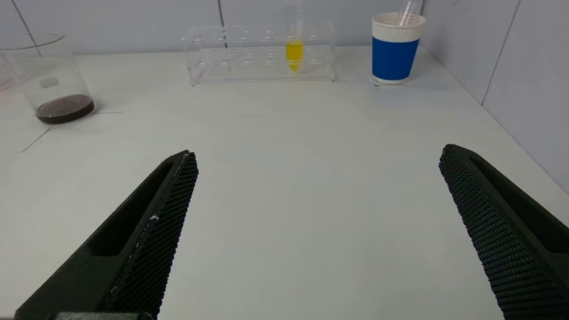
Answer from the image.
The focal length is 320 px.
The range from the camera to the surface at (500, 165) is 33.2 cm.
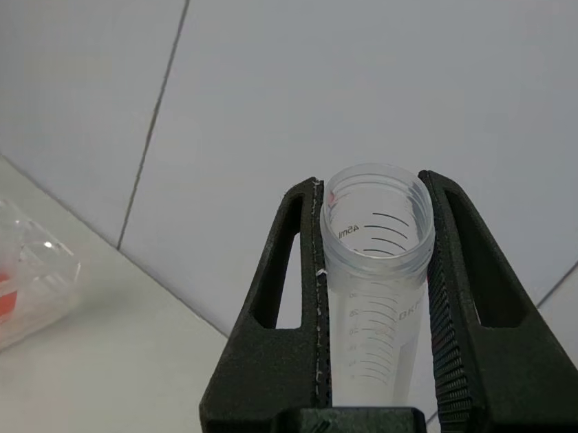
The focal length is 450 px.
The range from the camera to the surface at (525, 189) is 32.4 cm.
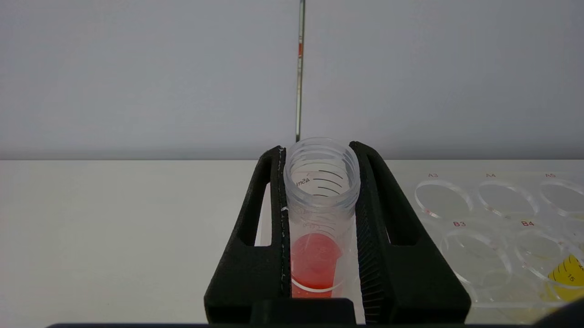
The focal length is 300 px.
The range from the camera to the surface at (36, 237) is 21.8 cm.
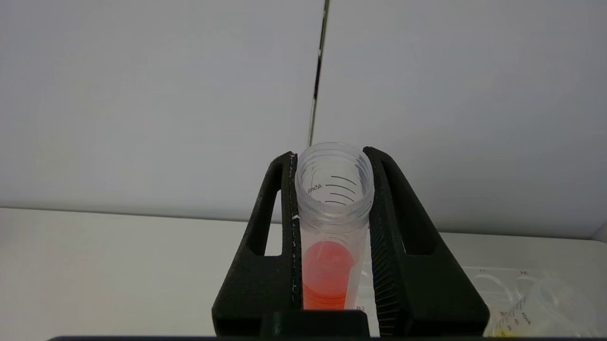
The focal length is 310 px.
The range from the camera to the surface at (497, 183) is 34.9 cm.
